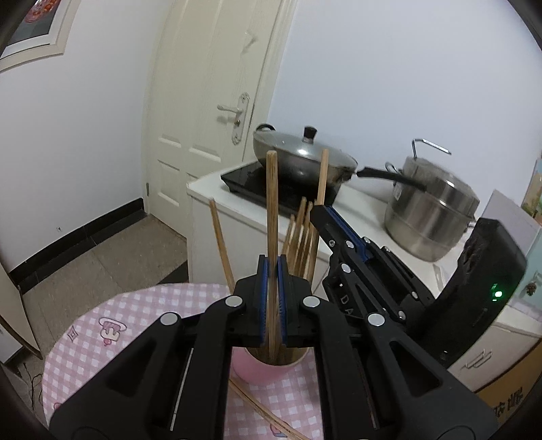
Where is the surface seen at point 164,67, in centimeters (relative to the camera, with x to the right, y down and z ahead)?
(-68.7, -89.4, 97.2)

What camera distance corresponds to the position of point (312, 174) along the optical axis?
1.631 ft

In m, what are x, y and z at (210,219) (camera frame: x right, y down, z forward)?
(-0.155, 0.026, 0.513)

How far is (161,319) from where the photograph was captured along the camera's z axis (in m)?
0.062

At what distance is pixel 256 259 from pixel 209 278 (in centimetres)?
22.1

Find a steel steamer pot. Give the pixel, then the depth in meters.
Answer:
[430,217], 0.411 meters

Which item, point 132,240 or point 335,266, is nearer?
point 335,266

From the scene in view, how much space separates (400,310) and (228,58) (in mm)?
1102

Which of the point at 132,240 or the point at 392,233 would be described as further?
the point at 132,240

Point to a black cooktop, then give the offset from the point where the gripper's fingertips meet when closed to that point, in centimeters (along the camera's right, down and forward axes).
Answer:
[251, 184], offset (-5.2, -9.3, 38.0)

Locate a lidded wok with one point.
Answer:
(305,159)

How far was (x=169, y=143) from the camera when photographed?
3.838 feet

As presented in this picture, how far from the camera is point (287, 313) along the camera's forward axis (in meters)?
0.073

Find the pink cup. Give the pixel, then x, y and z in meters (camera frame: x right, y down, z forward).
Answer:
(268, 367), at (-0.004, 0.157, 0.163)

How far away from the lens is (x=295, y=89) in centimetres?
76.1

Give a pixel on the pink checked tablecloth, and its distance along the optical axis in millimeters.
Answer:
(112, 325), 217 millimeters

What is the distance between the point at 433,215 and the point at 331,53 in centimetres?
69.4

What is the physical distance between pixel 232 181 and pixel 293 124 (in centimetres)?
46.6

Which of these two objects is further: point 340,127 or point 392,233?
point 340,127

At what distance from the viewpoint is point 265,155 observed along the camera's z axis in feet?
1.747

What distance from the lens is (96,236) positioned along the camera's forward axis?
3.699ft

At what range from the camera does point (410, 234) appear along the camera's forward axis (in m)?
0.463

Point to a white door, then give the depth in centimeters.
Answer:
(210, 112), 96.4 centimeters
